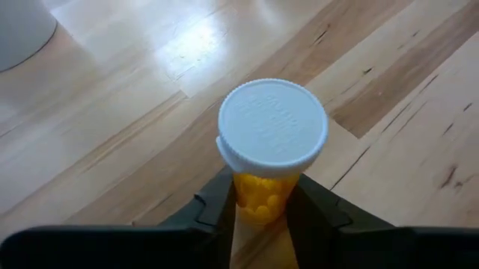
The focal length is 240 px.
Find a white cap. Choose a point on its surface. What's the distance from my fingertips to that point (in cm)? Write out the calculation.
Where the fingertips would meet: at (263, 178), depth ≈ 11.0 cm
White cap: at (273, 118), depth ≈ 6.2 cm
Forward = object depth - fingertip depth = 6.2 - 11.0 = -4.8 cm
Right of the fingertips ≈ -0.2 cm
Down from the fingertips ≈ -2.4 cm
Straight-line distance = √(forward² + right² + down²) = √((-4.8)² + (-0.2)² + (-2.4)²) = 5.4 cm
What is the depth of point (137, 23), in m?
0.21
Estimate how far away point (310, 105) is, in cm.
6.4
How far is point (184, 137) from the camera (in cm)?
14.0
